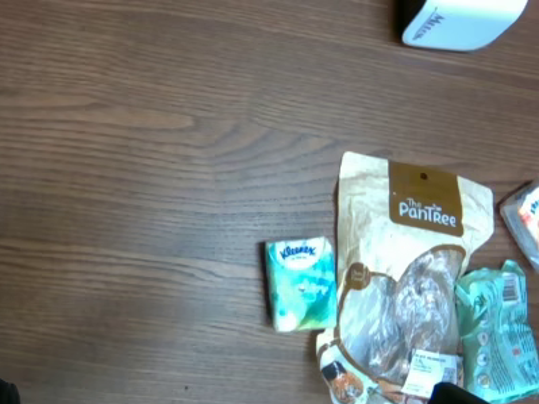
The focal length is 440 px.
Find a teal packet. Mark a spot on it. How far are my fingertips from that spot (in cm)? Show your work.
Where the fingertips would meet: at (213, 399), depth ≈ 9.5 cm
Teal packet: at (504, 379), depth ≈ 38.6 cm
Ahead = object depth - fingertip depth = 38.6 - 9.5 = 29.1 cm
Right of the fingertips ≈ 25.6 cm
Down from the fingertips ≈ 8.6 cm
Total distance = √(ahead² + right² + down²) = √(29.1² + 25.6² + 8.6²) = 39.7 cm
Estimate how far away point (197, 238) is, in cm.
38.0
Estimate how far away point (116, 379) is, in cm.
36.7
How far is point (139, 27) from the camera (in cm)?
37.7
